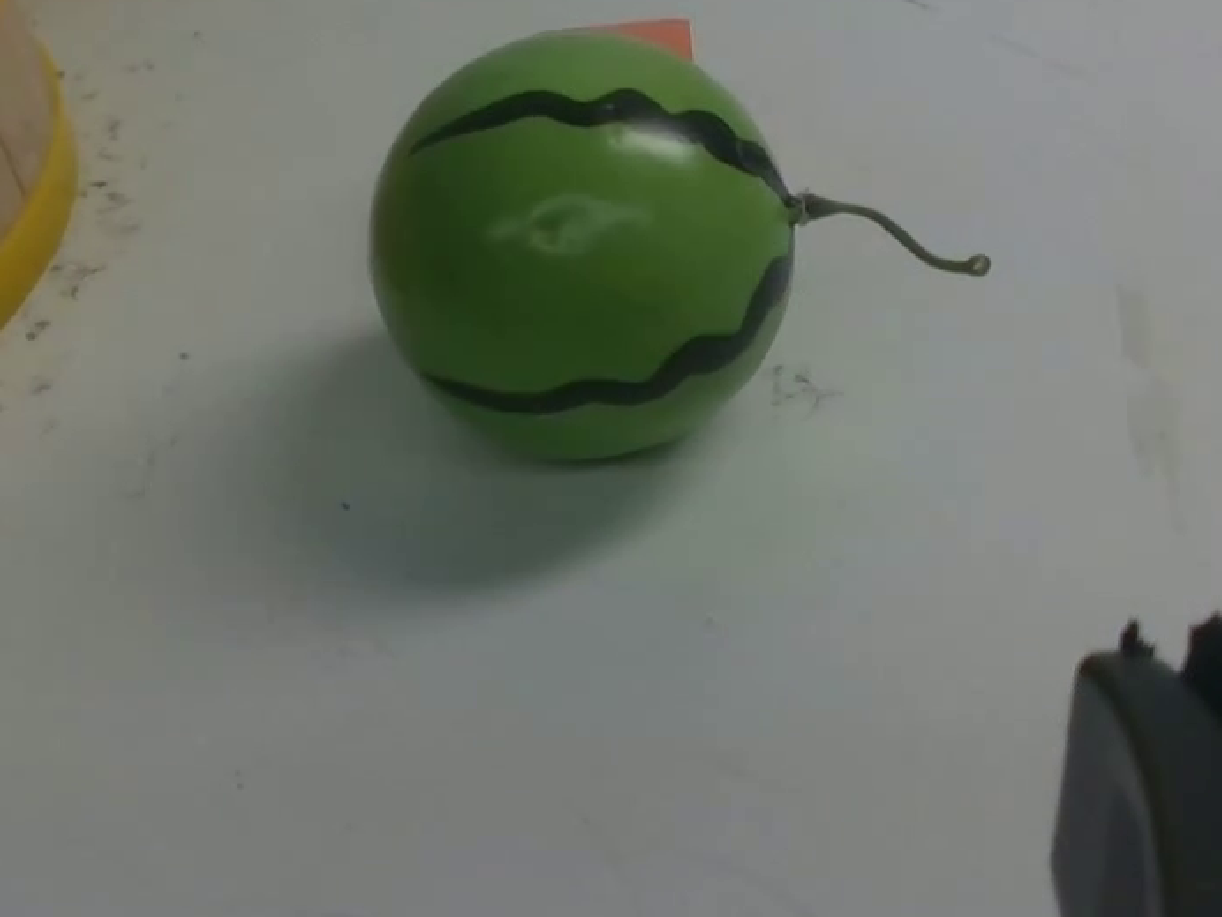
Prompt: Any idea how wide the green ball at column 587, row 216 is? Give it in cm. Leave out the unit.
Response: 7.2

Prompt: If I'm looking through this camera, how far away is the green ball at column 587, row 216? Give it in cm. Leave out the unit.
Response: 25.3

